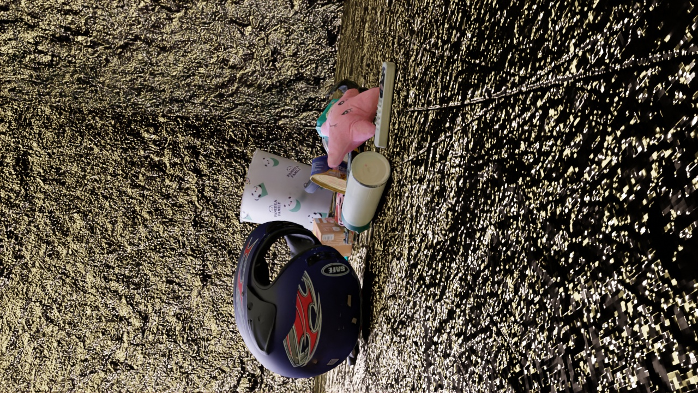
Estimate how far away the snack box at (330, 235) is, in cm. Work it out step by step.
Edges: (312, 222), (352, 245)
Actual span parallel to the image plane ≈ 12.7 cm
Span in pixels = sqrt((352 - 312)^2 + (245 - 222)^2) = 46 px
Focal length ≈ 500 px
Distance = focal length * actual span / span in pixels = 500 * 12.7 / 46 = 138.0 cm
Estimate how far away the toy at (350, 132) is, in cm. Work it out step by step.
Edges: (377, 87), (330, 167)
Actual span parallel to the image plane ≈ 18.9 cm
Span in pixels = sqrt((377 - 330)^2 + (167 - 87)^2) = 93 px
Distance = focal length * actual span / span in pixels = 500 * 18.9 / 93 = 101.6 cm
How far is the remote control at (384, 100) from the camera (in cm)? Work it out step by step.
Edges: (388, 62), (380, 148)
Actual span parallel to the image plane ≈ 15.6 cm
Span in pixels = sqrt((388 - 380)^2 + (148 - 62)^2) = 86 px
Distance = focal length * actual span / span in pixels = 500 * 15.6 / 86 = 90.7 cm
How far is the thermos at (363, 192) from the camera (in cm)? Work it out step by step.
Edges: (376, 152), (346, 228)
Actual span parallel to the image plane ≈ 15.1 cm
Span in pixels = sqrt((376 - 346)^2 + (228 - 152)^2) = 82 px
Distance = focal length * actual span / span in pixels = 500 * 15.1 / 82 = 92.1 cm
